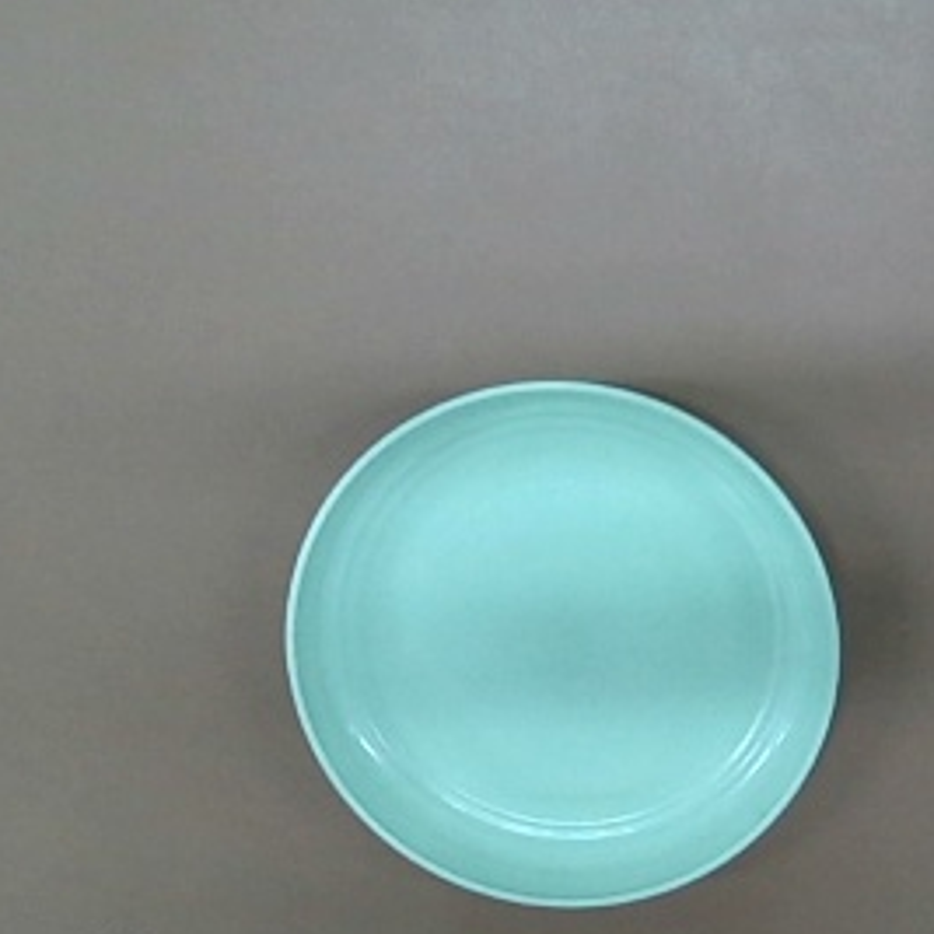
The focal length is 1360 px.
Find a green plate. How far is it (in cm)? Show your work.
Location: (557, 627)
Opposite edges: (288, 643), (837, 643)
Apparent size = 837 - 288 = 549 px
True size ~ 19.8 cm
Distance from the camera = focal length * true size / apparent size = 1360 * 19.8 / 549 = 49.0 cm
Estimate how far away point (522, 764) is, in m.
0.517
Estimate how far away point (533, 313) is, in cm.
48.7
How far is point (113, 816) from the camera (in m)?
0.537
